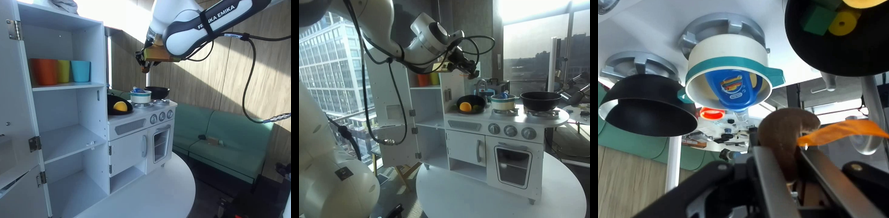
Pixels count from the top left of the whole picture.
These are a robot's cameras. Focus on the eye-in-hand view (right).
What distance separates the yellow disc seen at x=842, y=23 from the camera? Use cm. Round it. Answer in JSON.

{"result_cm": 35}

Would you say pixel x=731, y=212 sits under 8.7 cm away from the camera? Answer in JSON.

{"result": false}

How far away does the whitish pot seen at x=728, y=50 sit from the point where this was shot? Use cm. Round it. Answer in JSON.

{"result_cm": 32}

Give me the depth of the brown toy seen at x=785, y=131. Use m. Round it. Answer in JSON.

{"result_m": 0.14}

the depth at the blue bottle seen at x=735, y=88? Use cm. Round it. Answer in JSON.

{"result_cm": 34}

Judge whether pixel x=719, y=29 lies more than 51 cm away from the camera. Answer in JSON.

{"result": false}

